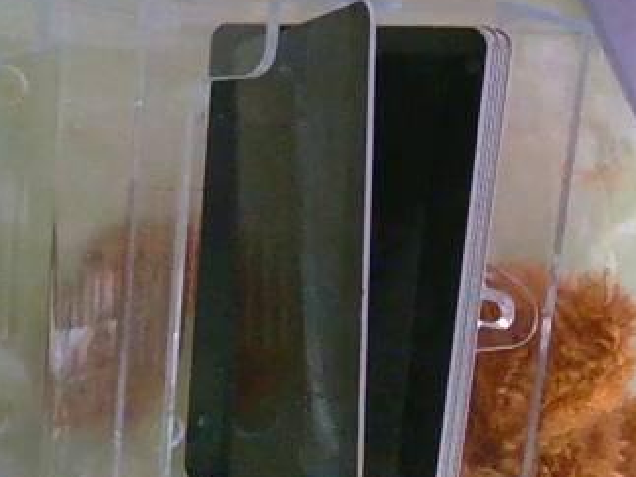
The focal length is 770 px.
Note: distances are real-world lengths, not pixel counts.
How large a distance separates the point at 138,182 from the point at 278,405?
87 mm

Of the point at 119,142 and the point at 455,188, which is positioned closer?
the point at 455,188

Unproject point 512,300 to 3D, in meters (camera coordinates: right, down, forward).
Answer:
(0.042, 0.013, 0.165)

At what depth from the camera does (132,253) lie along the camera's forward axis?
18.4 cm

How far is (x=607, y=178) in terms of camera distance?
330 mm

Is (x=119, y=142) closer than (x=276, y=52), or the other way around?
(x=276, y=52)

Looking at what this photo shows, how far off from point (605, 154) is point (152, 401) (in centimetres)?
22.6

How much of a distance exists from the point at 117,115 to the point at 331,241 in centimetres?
9.2

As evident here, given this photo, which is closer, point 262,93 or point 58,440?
point 262,93

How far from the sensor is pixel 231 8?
0.19 m

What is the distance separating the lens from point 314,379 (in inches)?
4.19

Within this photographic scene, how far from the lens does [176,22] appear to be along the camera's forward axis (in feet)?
0.60

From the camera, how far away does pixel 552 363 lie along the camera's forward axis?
0.16 m

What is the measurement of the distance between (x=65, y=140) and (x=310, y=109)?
3.30 inches

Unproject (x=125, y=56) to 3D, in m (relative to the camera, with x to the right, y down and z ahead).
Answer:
(-0.044, -0.042, 0.176)

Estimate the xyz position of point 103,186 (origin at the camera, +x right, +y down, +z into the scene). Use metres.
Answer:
(-0.049, -0.012, 0.178)

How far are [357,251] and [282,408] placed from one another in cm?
2.9

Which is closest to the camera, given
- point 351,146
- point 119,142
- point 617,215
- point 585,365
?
point 351,146

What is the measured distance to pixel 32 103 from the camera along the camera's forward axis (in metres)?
0.16

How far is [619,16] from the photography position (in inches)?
12.88

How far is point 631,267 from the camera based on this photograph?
0.36 m

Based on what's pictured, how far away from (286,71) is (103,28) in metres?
0.08

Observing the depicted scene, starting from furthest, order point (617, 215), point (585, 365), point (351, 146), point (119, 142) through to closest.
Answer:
point (617, 215)
point (119, 142)
point (585, 365)
point (351, 146)
